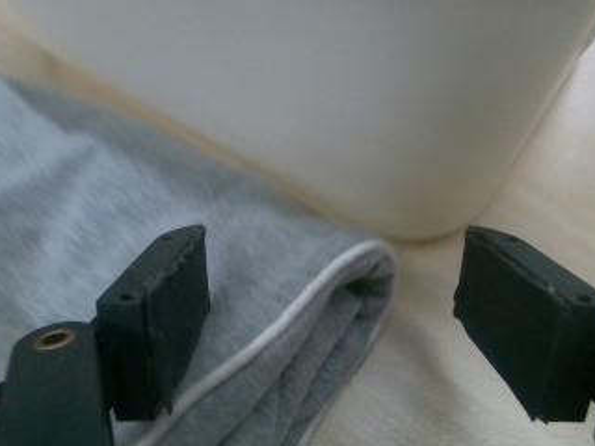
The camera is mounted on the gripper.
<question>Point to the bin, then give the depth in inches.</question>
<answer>column 320, row 93, 4.1 inches</answer>
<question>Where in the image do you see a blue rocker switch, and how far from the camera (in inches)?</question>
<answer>not visible</answer>
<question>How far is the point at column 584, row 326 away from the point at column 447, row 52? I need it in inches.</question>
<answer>approx. 2.1 inches</answer>
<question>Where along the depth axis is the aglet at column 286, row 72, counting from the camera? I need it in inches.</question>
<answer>no aglet in this image</answer>
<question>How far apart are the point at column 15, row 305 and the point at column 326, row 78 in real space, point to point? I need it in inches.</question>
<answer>approx. 4.1 inches</answer>
